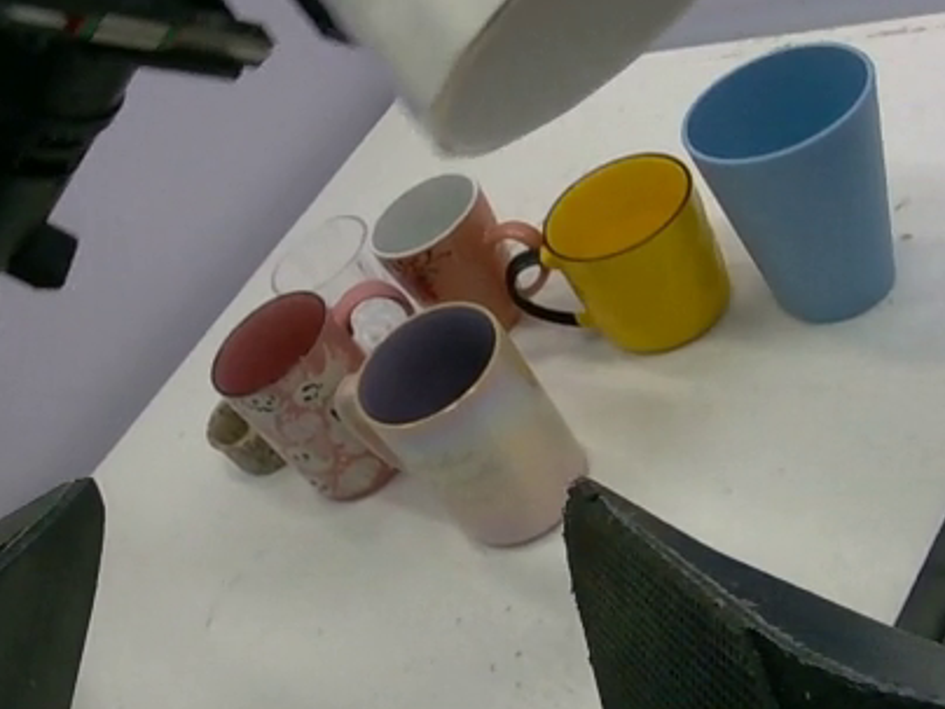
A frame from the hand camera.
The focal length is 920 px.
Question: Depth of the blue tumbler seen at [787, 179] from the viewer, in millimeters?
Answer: 422 millimeters.

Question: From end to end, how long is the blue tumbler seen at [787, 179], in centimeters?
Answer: 14.1 centimeters.

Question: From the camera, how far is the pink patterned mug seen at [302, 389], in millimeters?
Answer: 547 millimeters.

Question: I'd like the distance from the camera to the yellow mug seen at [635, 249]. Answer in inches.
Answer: 19.4 inches.

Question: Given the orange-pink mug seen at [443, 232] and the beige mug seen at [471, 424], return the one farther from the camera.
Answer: The orange-pink mug.

